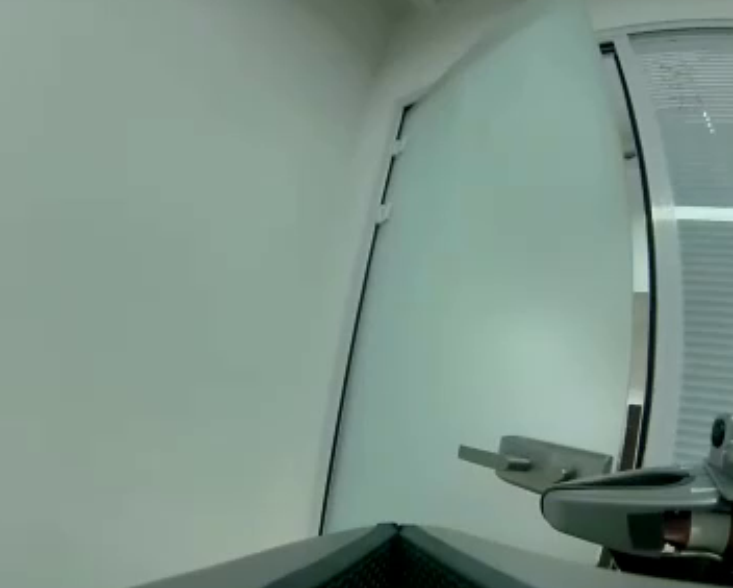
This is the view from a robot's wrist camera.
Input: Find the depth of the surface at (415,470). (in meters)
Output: ~0.728 m
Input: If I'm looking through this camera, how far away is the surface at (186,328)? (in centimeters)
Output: ~80.8 cm
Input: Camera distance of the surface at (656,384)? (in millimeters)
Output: ~427 mm
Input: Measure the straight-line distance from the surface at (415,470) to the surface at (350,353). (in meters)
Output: ~0.448 m
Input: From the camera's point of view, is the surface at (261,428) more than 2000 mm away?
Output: no
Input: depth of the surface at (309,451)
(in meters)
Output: ~0.964 m
